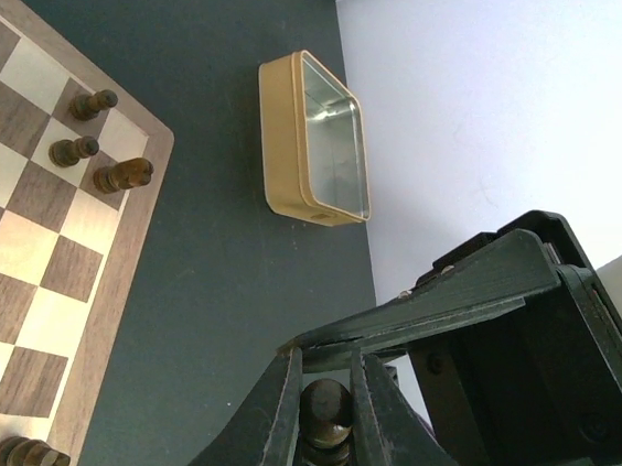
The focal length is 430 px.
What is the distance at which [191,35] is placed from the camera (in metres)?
0.40

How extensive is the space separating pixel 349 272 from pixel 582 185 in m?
0.39

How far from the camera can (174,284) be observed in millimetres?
347

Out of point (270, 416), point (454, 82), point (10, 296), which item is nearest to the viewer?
point (270, 416)

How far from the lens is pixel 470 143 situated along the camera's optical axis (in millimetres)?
726

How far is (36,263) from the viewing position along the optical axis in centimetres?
23.1

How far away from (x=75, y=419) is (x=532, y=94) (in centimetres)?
73.8

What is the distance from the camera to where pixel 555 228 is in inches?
5.63

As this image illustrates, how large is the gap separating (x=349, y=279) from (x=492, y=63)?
0.44 metres

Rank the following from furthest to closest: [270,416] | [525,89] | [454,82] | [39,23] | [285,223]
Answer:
[454,82] → [525,89] → [285,223] → [39,23] → [270,416]

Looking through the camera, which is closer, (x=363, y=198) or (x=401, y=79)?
(x=363, y=198)

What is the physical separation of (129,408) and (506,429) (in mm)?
250

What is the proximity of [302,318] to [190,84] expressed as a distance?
0.29 m

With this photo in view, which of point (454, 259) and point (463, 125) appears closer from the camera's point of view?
point (454, 259)

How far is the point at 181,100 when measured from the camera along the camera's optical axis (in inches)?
15.00

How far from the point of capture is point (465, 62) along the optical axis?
0.73 m

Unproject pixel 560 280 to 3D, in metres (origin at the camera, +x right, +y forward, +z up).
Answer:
(0.072, 0.122, -0.014)

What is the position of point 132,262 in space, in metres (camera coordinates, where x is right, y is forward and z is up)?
(-0.116, 0.285, -0.019)

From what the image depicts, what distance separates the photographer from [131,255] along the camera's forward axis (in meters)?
0.29

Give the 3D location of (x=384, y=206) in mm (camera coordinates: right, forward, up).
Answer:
(135, 790, 49)

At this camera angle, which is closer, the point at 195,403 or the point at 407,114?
the point at 195,403

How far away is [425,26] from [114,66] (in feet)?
2.02

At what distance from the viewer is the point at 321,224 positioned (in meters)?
0.60
